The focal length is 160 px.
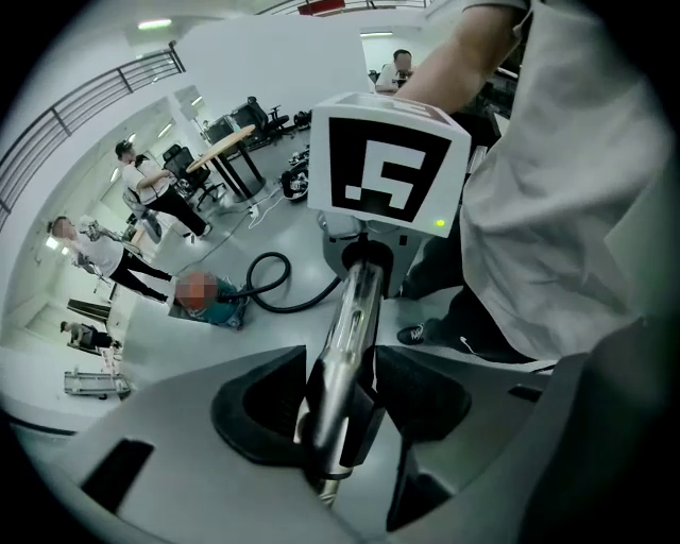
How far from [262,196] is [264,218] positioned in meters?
0.49

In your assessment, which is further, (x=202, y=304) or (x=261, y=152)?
(x=261, y=152)

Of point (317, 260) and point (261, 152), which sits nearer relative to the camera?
point (317, 260)

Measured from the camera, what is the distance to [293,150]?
2441 millimetres

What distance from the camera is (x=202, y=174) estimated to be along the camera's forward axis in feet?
6.34

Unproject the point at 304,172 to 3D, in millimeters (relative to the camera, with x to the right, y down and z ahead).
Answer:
(-402, -1116, 1658)

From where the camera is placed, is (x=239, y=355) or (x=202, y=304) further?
(x=239, y=355)

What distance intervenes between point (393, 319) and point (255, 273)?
1153 millimetres

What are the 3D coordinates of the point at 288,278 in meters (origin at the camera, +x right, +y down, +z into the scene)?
(-0.396, 0.072, 1.211)

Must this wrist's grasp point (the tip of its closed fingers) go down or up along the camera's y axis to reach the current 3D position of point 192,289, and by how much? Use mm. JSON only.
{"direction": "down", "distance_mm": 70}

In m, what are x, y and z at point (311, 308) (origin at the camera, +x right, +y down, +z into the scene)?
(-0.187, 0.265, 1.062)

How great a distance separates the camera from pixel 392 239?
0.15 meters

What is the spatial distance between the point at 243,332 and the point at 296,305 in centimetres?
48.6

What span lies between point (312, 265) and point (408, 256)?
3.600ft

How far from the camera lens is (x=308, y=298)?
110.5cm

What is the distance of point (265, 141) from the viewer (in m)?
2.96

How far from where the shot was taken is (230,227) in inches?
67.53

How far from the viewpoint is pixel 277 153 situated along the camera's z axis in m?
2.54

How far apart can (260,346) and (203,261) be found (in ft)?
4.42

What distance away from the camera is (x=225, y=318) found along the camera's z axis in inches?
39.15

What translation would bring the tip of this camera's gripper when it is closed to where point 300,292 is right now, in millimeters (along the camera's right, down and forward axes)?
(-293, 114, 1027)

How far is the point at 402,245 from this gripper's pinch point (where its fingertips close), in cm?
10.5

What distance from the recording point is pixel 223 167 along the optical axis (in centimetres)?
306.3

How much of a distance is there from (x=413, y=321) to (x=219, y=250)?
6.593ft

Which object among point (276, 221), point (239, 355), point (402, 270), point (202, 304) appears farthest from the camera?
point (276, 221)

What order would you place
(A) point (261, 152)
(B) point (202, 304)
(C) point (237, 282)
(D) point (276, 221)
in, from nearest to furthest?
(B) point (202, 304) < (C) point (237, 282) < (D) point (276, 221) < (A) point (261, 152)

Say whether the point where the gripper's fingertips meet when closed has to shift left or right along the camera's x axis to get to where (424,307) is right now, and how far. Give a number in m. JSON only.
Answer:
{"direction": "right", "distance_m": 0.522}
